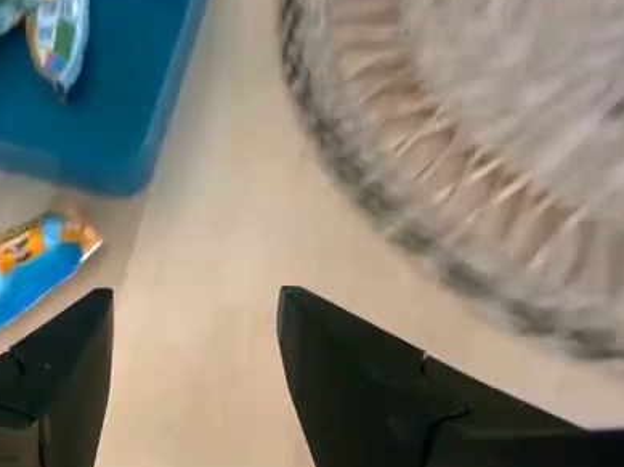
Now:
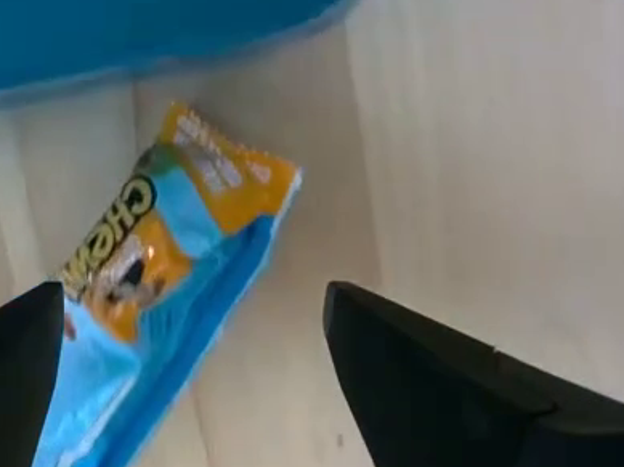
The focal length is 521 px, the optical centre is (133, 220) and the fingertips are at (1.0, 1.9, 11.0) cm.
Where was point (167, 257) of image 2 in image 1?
[38, 244]
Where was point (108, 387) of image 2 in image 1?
out of view
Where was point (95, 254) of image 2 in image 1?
[9, 234]
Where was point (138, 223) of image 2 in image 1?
[32, 229]
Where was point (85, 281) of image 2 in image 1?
out of view
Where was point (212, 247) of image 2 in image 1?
[56, 245]
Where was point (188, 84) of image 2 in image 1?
[79, 195]
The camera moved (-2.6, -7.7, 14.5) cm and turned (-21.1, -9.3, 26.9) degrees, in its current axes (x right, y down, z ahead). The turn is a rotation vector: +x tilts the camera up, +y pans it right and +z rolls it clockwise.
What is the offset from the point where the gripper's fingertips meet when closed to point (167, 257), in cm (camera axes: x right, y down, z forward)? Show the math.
In image 1: (38, 244)
Lens distortion: small
Corrected for the turn = (38, 244) rotated by (21.1, 9.3, -26.9) degrees = (95, 77)
Parallax in y = 77 − 257 = -180 px
Pixels from centre = 77 − 220 = -143 px
Depth = (focal length × move down − pixels from centre × move ahead) ÷ parallax = (521 × (-7.7) − (-143) × 14.5) ÷ (-180) = (-4011.7 − (-2073.5)) ÷ (-180) = -1938.2 ÷ (-180) = 10.8 cm
Right of the camera = (x − centre x) × depth ÷ focal length = (167 − 133) × 10.8 ÷ 521 = 0.7 cm
Down from the camera = (y − centre y) × depth ÷ focal length = (257 − 220) × 10.8 ÷ 521 = 0.8 cm
From the fingertips = (right, down, depth) − fingertips = (0.7, 0.8, 10.8) − (1.0, 1.9, 11.0) = (-0.3, -1.1, -0.2) cm
Between the fingers? maybe
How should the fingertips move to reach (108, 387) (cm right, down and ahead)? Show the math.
In image 1: out of view, so can't triangulate
Depth by eye ≈ 12.5 cm
Right of the camera = (x − centre x) × depth ÷ focal length = (108 − 133) × 12.5 ÷ 521 = -0.6 cm
Down from the camera = (y − centre y) × depth ÷ focal length = (387 − 220) × 12.5 ÷ 521 = 4.0 cm
From the fingertips = (right, down, depth) − fingertips = (-0.6, 4.0, 12.5) − (1.0, 1.9, 11.0) = (-1.6, 2.1, 1.5) cm
Between the fingers? no
